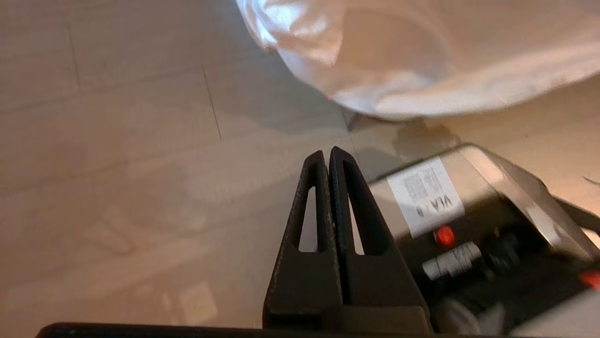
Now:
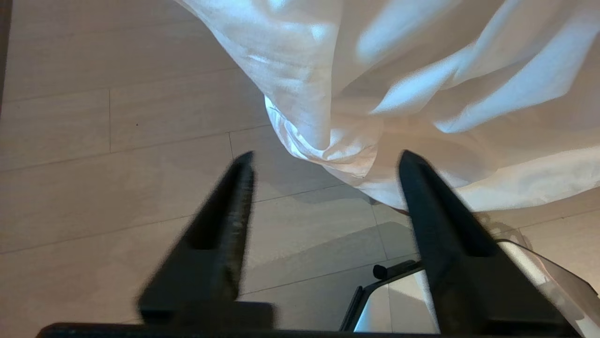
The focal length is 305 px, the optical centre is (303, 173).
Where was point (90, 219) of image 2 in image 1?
[71, 162]
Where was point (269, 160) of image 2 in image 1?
[246, 93]
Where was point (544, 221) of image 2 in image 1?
[510, 139]
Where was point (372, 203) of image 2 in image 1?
[349, 130]
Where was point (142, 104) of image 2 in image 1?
[108, 42]
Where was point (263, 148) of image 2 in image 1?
[240, 81]
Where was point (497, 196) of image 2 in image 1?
[462, 99]
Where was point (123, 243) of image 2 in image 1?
[108, 182]
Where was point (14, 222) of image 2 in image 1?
out of view
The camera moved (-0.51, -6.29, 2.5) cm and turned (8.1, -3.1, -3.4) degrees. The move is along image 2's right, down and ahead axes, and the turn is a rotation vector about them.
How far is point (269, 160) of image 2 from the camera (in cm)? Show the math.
Match in image 1: (246, 93)
Lens distortion: small
Corrected for the turn = (246, 93) rotated by (-8.1, 3.1, 3.4) degrees = (268, 136)
Parallax in y = 136 − 160 = -24 px
Pixels from centre = 136 − 173 = -37 px
Depth = (focal length × move down − pixels from centre × move ahead) ÷ parallax = (305 × (-6.29) − (-37) × 2.5) ÷ (-24) = (-1918.45 − (-92.5)) ÷ (-24) = -1825.95 ÷ (-24) = 76.1 cm
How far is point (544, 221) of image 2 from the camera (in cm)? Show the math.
Match in image 1: (510, 139)
Lens distortion: small
Corrected for the turn = (510, 139) rotated by (-8.1, 3.1, 3.4) degrees = (535, 195)
Parallax in y = 195 − 221 = -26 px
Pixels from centre = 195 − 173 = 22 px
Depth = (focal length × move down − pixels from centre × move ahead) ÷ parallax = (305 × (-6.29) − 22 × 2.5) ÷ (-26) = (-1918.45 − 55) ÷ (-26) = -1973.45 ÷ (-26) = 75.9 cm
